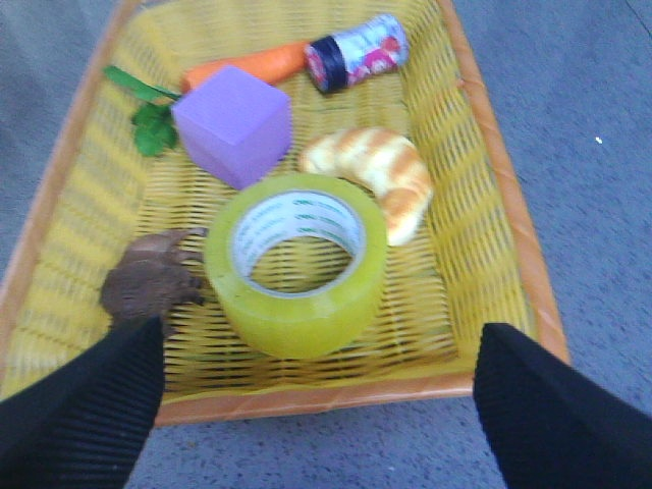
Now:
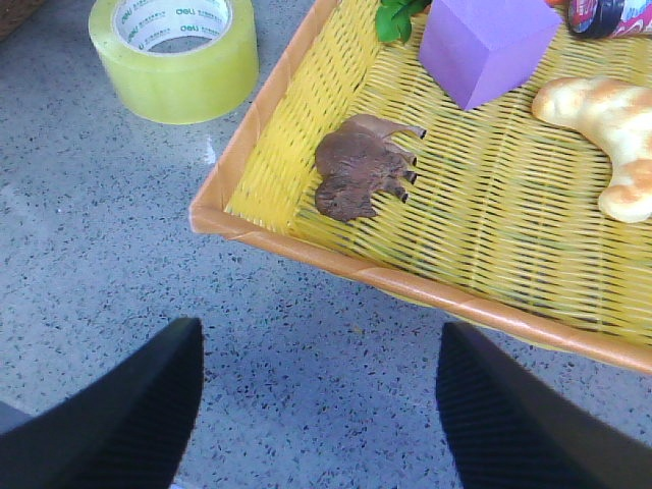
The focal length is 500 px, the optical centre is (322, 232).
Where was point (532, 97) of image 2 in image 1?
[298, 160]
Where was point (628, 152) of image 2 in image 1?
[379, 187]
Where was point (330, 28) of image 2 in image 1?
[78, 172]
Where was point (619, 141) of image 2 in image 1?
[371, 179]
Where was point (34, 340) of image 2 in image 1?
out of view
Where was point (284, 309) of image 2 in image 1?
hidden
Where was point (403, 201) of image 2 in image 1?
[201, 304]
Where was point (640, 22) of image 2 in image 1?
[366, 69]
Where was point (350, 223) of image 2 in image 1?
hidden
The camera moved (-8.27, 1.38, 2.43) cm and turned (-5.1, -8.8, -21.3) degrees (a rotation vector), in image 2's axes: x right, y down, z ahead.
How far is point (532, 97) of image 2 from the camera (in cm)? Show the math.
Same point in image 1: (298, 160)
Lens distortion: small
Without the rotation = (298, 160) rotated by (5.1, 8.8, 21.3) degrees = (411, 124)
Disparity in x = 411 - 532 = -121 px
Pixels from centre = 411 - 322 = 89 px
Depth = (focal length * move right - pixels from centre * move ahead) / disparity = (500 * (-8.27) - 89 * 2.43) / (-121) = (-4135 - 216.27) / (-121) = -4351.27 / (-121) = 36.0 cm
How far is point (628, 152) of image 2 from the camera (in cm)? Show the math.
Same point in image 1: (379, 187)
Lens distortion: small
Without the rotation = (379, 187) rotated by (5.1, 8.8, 21.3) degrees = (480, 180)
Disparity in x = 480 - 628 = -148 px
Pixels from centre = 480 - 322 = 158 px
Depth = (focal length * move right - pixels from centre * move ahead) / disparity = (500 * (-8.27) - 158 * 2.43) / (-148) = (-4135 - 383.94) / (-148) = -4518.94 / (-148) = 30.5 cm
